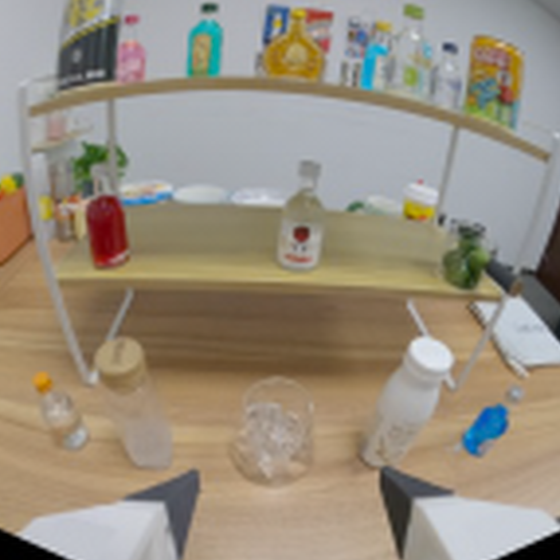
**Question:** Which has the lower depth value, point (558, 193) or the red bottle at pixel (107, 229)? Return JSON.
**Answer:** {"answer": "red bottle at pixel (107, 229)"}

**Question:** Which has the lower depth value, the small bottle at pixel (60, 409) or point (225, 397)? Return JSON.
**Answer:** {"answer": "small bottle at pixel (60, 409)"}

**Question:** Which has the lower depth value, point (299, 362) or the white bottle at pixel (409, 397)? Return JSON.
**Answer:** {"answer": "white bottle at pixel (409, 397)"}

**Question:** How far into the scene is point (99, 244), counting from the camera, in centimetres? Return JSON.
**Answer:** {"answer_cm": 28.6}

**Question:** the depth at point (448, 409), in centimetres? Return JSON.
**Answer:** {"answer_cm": 37.9}

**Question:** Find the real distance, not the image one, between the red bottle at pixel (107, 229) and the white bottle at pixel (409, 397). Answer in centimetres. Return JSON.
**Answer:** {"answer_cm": 29.6}

